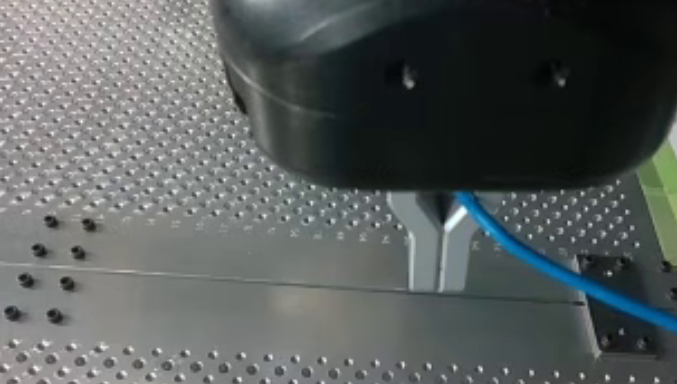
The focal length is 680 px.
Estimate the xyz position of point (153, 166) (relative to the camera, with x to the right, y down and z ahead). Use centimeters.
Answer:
(-16.7, -2.2, 63.1)

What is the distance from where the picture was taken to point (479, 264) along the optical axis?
22.69 inches

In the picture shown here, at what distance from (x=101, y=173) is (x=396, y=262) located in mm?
273

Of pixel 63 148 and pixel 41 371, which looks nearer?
pixel 41 371

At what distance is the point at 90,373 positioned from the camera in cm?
48.8

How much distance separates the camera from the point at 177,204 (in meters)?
0.601

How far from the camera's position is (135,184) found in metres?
0.615

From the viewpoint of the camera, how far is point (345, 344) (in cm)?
51.3

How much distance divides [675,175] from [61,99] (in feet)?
2.009

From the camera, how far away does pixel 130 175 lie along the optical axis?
622 millimetres

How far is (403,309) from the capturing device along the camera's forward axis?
0.539m

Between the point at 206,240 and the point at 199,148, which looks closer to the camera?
the point at 206,240

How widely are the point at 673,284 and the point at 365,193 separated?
0.934 ft

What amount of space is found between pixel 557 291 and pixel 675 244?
0.139 m

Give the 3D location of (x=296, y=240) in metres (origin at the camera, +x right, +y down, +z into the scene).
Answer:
(-0.036, 0.041, 0.582)

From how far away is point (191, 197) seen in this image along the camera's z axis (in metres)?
0.608

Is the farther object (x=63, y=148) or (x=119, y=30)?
(x=119, y=30)
